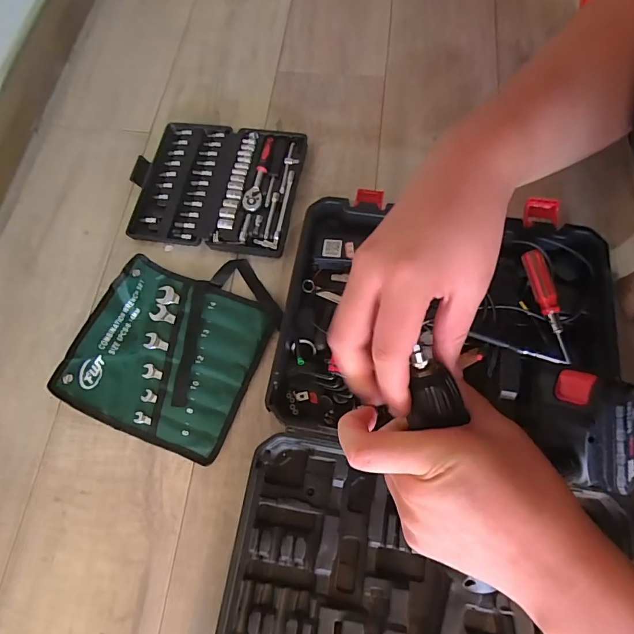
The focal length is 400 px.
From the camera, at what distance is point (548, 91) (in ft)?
0.832

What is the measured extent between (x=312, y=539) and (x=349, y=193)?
50.2 cm

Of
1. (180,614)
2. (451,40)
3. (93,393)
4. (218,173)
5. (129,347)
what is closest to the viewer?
(180,614)

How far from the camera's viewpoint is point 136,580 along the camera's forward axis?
47.2 cm

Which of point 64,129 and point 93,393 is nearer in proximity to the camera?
point 93,393

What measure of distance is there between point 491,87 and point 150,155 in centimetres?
58.9

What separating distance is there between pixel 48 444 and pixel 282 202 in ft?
1.550

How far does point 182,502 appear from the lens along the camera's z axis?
49.6cm

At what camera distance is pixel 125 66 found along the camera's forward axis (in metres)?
0.771

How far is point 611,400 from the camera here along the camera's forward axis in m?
0.325

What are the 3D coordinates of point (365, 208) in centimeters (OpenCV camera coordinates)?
(7.0, -15.9, 58.4)

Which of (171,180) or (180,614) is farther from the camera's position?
(171,180)

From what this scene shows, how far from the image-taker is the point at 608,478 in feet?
1.114

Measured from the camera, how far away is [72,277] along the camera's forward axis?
62.4 centimetres

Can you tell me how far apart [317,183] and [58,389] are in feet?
1.536

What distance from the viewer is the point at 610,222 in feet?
2.014

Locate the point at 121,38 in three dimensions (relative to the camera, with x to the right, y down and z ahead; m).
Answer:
(-0.367, -0.523, 0.750)

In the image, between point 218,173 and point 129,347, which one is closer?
point 129,347

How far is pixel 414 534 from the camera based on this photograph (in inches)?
9.09

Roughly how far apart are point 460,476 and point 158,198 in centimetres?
60.9

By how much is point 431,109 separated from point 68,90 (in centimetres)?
65.5

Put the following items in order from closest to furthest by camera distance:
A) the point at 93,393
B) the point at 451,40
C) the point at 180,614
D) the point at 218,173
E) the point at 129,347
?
1. the point at 180,614
2. the point at 93,393
3. the point at 129,347
4. the point at 218,173
5. the point at 451,40

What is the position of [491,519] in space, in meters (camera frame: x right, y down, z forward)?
(0.090, 0.105, 0.206)
